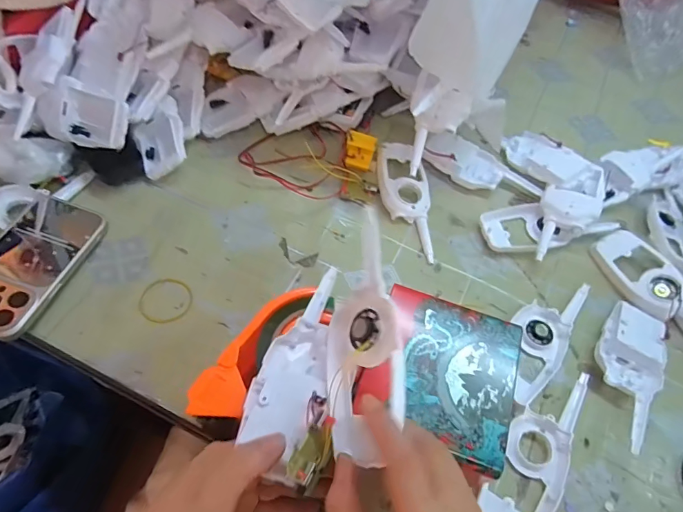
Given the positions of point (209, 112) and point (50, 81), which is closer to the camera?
point (50, 81)

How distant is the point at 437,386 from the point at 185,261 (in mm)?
283

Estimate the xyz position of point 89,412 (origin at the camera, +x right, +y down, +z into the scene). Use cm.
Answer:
(-30.4, 19.0, 49.7)

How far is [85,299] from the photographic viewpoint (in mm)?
402

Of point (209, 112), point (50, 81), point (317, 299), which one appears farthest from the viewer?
point (209, 112)

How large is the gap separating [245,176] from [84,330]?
236 mm

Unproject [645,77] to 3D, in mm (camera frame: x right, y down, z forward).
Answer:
(489, -282, 696)

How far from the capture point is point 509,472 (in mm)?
347

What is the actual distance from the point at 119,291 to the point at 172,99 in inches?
9.32

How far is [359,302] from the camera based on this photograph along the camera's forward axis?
11.58 inches

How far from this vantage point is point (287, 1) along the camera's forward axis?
446mm

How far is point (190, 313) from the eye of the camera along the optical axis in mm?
406

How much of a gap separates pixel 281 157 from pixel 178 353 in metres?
0.266

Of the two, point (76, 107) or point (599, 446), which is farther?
point (76, 107)

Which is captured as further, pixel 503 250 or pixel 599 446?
pixel 503 250

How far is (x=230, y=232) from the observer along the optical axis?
1.513 feet

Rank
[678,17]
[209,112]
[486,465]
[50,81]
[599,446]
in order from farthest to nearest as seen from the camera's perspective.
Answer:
[678,17]
[209,112]
[50,81]
[599,446]
[486,465]

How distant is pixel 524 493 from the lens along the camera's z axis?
34.1cm

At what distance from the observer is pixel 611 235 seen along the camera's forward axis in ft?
1.612

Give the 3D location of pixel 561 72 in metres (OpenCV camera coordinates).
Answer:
(0.348, -0.286, 0.687)

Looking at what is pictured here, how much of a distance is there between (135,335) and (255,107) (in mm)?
306

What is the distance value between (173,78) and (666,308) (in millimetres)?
585

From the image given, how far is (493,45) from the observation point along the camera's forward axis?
1.404 ft
